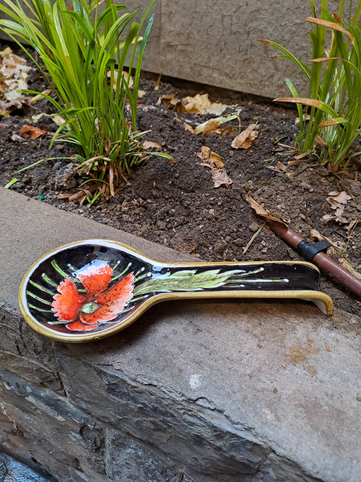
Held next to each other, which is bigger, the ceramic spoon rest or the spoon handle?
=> ceramic spoon rest
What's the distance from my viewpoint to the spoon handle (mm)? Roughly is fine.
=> 392
